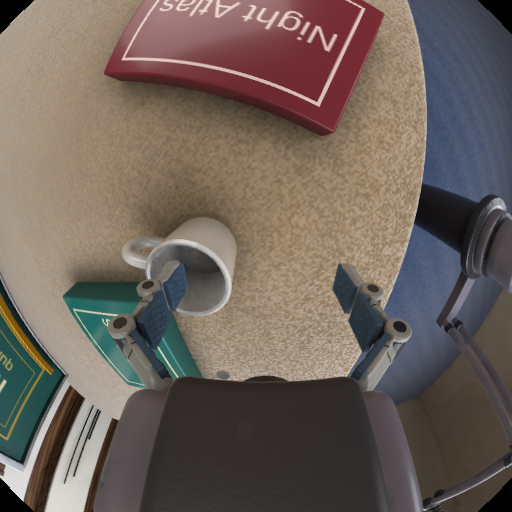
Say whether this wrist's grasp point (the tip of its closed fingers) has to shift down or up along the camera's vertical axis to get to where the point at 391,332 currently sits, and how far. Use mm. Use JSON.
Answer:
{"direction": "down", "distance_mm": 21}

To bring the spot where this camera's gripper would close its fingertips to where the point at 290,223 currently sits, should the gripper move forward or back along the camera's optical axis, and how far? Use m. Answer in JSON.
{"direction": "forward", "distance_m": 0.041}

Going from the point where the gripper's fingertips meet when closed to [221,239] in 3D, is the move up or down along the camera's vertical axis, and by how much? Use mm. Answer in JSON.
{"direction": "up", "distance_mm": 26}

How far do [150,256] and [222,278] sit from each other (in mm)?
70

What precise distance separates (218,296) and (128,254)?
8.0 centimetres

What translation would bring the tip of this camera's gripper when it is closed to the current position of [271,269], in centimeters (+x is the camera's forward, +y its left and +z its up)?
(6.3, -1.2, 0.0)

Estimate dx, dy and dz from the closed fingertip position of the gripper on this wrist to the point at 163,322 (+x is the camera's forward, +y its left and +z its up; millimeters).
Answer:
(-37, 55, -24)

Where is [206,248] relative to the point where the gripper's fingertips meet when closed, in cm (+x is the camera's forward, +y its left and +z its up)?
(-1.3, 3.4, 1.9)

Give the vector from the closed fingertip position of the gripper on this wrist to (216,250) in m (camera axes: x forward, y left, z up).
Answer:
(-0.007, 0.029, 0.017)

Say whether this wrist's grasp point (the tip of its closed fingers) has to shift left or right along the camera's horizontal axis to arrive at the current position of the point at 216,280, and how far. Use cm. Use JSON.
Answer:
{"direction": "left", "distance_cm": 4.0}

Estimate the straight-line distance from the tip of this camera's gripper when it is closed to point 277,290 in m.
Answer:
0.081

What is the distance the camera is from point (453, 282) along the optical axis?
52.25 inches

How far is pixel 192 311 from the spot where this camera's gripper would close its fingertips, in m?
0.063

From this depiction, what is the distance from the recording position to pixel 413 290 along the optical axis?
1356 mm

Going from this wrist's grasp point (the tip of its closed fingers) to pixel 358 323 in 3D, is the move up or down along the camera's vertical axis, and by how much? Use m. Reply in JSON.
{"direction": "down", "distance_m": 0.023}

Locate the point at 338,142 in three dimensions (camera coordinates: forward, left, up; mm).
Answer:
(145, -70, 96)

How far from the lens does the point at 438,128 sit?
2.524 ft

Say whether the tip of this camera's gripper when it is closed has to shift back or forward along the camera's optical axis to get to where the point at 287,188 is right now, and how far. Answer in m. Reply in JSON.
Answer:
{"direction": "forward", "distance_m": 0.026}

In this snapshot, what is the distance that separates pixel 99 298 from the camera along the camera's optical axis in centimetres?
18.3

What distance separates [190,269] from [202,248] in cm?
8.0
